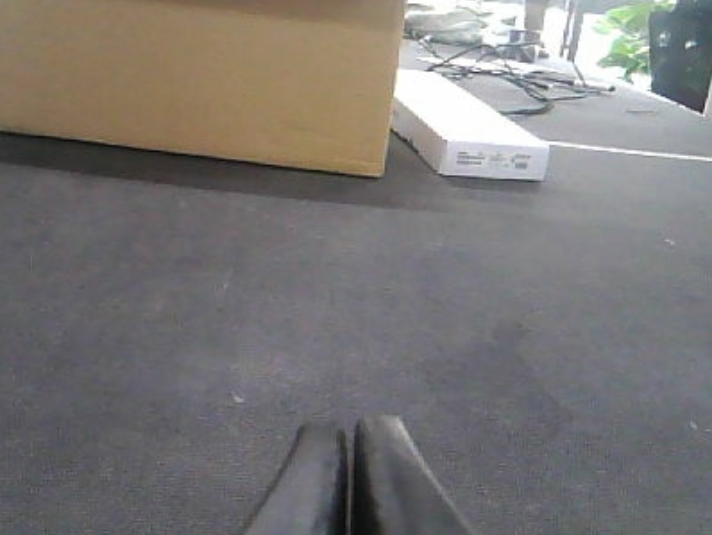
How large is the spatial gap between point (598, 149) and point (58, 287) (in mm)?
966

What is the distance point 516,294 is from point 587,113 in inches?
42.18

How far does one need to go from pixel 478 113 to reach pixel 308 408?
0.819m

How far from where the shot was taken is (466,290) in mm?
716

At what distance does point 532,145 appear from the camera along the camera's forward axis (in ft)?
3.576

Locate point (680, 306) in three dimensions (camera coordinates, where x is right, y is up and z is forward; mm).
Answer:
(272, -33, 745)

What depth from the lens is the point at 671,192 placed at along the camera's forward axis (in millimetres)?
1147

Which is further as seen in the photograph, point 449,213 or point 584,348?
point 449,213

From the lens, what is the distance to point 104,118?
0.995 meters

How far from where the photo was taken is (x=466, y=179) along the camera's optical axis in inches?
42.32

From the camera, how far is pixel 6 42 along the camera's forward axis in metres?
0.961

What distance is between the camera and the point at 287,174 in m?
1.001

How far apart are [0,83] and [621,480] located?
80.0cm

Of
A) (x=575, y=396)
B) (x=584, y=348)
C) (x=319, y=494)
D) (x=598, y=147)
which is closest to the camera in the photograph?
(x=319, y=494)

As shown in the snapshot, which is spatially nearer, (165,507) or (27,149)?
(165,507)

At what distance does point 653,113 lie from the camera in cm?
179.3

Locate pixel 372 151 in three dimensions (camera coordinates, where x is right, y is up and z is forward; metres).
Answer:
(0.020, 0.133, 1.011)

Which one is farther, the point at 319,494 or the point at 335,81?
the point at 335,81

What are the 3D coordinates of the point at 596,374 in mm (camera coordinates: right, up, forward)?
(162, -72, 595)

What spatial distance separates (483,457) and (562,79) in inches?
70.15

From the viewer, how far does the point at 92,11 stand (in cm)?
94.6

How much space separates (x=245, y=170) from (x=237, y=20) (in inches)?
6.38

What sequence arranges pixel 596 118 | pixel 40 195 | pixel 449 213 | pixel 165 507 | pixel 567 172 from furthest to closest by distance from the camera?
pixel 596 118
pixel 567 172
pixel 449 213
pixel 40 195
pixel 165 507
